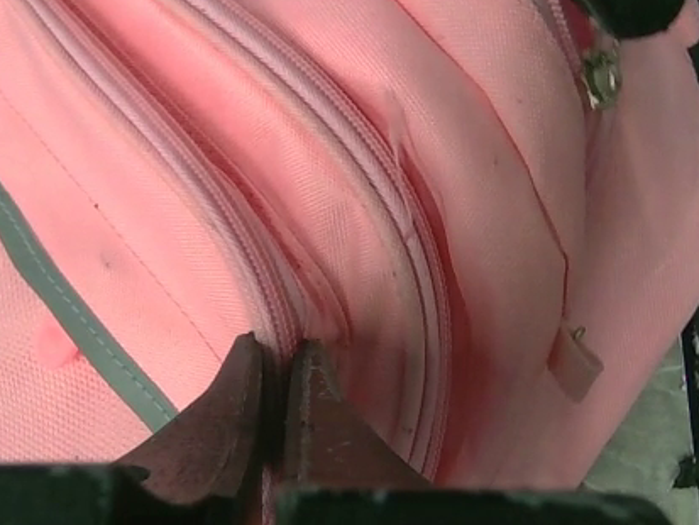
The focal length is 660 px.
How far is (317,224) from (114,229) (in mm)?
53

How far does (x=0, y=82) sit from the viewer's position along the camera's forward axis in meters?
0.178

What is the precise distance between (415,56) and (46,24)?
9.5 cm

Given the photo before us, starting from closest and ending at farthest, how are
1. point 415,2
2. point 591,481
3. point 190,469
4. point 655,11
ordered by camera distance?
point 190,469 < point 655,11 < point 415,2 < point 591,481

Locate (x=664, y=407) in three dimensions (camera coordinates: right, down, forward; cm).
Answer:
(12.0, 5.6, 25.8)

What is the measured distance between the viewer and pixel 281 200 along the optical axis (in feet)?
0.483

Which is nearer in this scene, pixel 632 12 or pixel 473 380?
pixel 632 12

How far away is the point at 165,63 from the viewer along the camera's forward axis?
0.160m

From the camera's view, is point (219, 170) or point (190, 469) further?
point (219, 170)

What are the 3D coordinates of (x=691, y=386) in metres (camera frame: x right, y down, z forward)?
(0.129, 0.047, 0.254)

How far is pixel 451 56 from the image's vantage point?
0.148 meters

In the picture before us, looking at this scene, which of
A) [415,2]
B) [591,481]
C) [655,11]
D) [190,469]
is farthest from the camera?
[591,481]

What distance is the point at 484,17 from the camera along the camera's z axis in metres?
0.146

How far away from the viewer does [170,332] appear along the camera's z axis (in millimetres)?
153

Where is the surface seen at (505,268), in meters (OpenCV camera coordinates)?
(0.034, 0.001, 0.149)

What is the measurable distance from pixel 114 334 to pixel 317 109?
75 millimetres

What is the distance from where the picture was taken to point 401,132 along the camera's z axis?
143mm

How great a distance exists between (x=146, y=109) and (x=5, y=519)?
0.133 metres

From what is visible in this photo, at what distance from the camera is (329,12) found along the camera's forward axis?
15.0cm

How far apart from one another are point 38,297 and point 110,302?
29 mm

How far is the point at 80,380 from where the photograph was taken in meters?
0.168

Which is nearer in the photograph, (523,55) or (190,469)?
(190,469)

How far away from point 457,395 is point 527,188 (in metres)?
0.050
